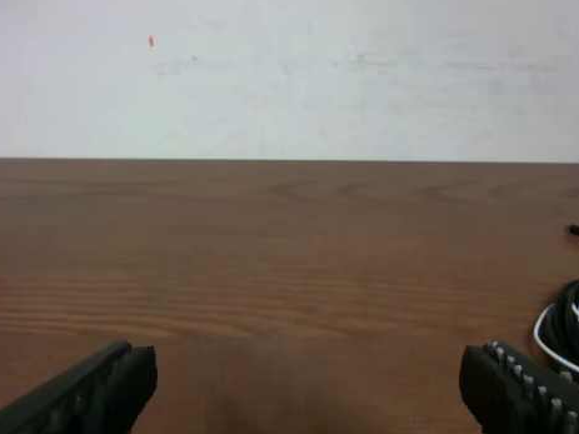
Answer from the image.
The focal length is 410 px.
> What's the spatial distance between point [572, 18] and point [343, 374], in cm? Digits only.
54.6
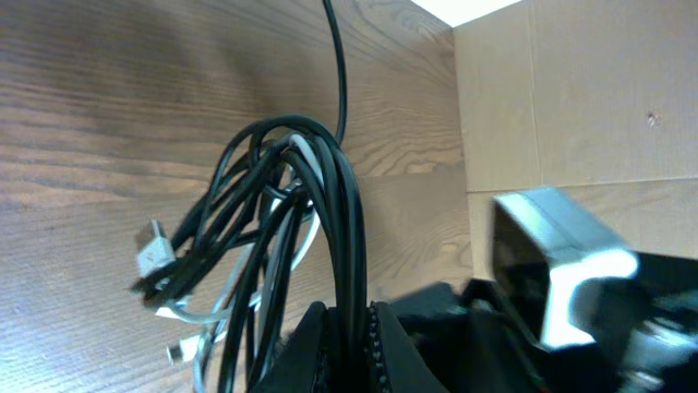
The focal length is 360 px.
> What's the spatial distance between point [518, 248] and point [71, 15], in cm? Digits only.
36.6
